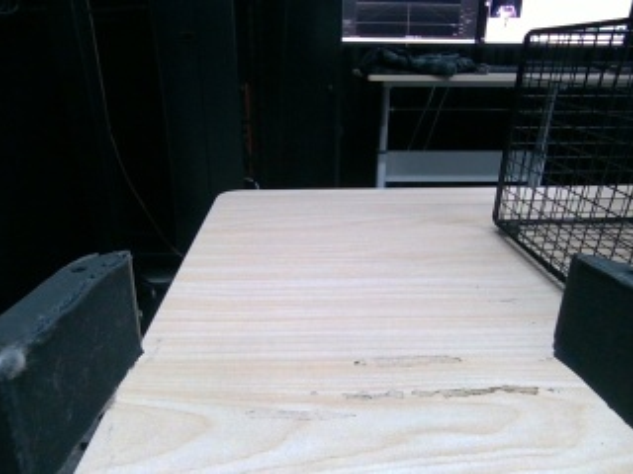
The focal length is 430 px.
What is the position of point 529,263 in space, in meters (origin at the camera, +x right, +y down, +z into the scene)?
(0.166, 0.021, 0.337)

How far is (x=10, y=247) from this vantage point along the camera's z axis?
41.05 inches

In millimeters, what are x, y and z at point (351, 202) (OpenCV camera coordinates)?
(37, -38, 468)

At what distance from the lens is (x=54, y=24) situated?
3.680 feet

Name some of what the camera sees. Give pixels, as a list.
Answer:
- wire basket (612, 149)

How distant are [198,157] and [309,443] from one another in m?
1.426

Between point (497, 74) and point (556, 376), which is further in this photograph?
point (497, 74)

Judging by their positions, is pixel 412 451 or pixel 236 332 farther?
pixel 236 332

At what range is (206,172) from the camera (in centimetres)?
152.4

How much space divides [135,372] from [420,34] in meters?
1.904

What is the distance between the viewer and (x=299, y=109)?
1.631 metres

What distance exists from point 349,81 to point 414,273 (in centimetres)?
159.9

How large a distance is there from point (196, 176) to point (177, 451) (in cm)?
142.8

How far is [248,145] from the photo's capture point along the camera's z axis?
1673mm

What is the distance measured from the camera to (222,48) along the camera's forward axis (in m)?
1.376

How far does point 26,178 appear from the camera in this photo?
3.577ft

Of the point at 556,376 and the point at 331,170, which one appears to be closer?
the point at 556,376

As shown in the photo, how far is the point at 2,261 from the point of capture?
1.019m
